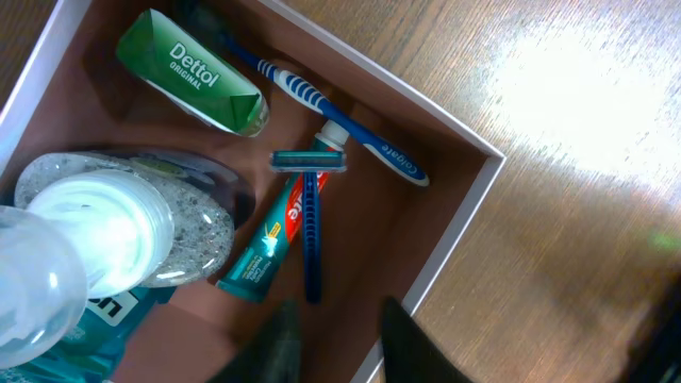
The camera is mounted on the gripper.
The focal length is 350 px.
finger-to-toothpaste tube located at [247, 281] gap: 6.1 inches
